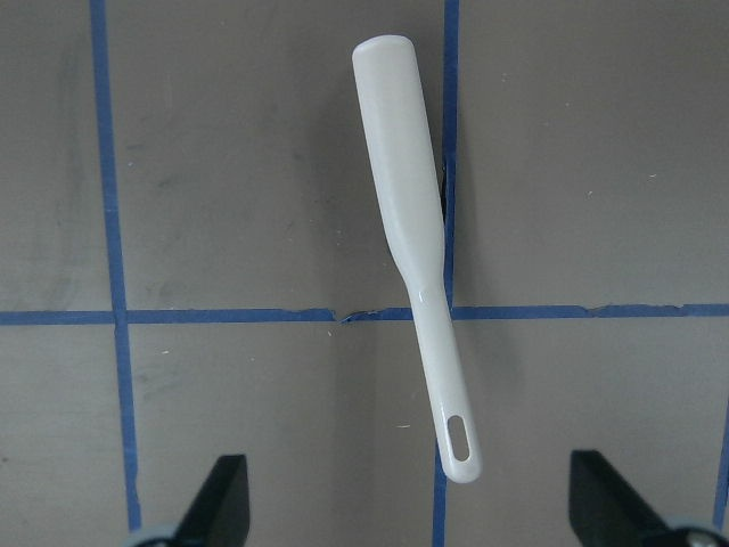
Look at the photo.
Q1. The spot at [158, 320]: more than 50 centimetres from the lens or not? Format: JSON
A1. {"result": false}

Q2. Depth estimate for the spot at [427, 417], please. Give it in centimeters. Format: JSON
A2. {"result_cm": 40.9}

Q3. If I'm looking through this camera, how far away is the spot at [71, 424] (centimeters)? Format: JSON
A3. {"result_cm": 39.3}

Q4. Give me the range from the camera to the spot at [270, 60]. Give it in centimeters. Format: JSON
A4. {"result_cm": 35.9}

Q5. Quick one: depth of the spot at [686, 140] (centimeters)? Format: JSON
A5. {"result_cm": 38.4}

